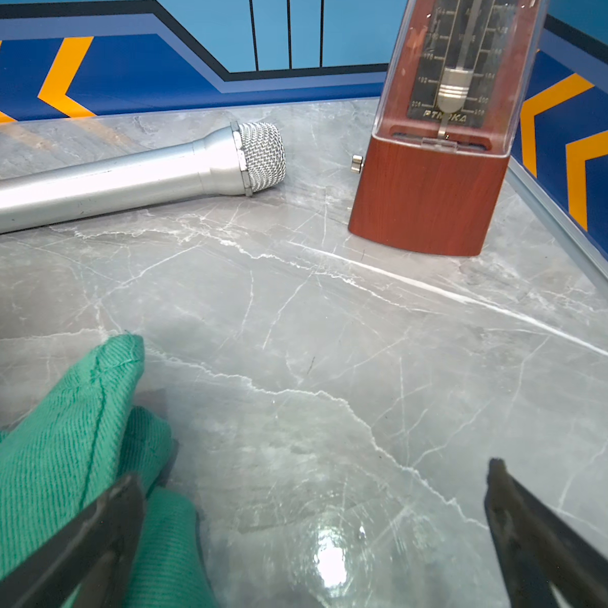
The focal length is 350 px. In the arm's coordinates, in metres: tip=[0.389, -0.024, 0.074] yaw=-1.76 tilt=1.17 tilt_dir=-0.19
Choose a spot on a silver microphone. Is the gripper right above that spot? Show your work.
Silver microphone: at (231, 163)
Spot straight below the gripper: (315, 529)
Offset right in the image: about -0.062 m
Offset up in the image: about 0.200 m
Image right, in the arm's axes = (cos(yaw), sin(yaw)) = (cos(-1.76), sin(-1.76)) = (-0.188, -0.982)
Image up, in the arm's axes = (-sin(yaw), cos(yaw)) = (0.982, -0.188)
Move = offset right * image right + offset up * image up = -0.062 * (-0.188, -0.982) + 0.200 * (0.982, -0.188) = (0.208, 0.023) m
Goal = tip + move = (0.389, -0.024) + (0.208, 0.023) = (0.597, -0.001) m
Distance to move = sqrt(0.208^2 + 0.023^2) = 0.209 m
Lined up (within 0.02 m)? 0.209 >= 0.02, so no
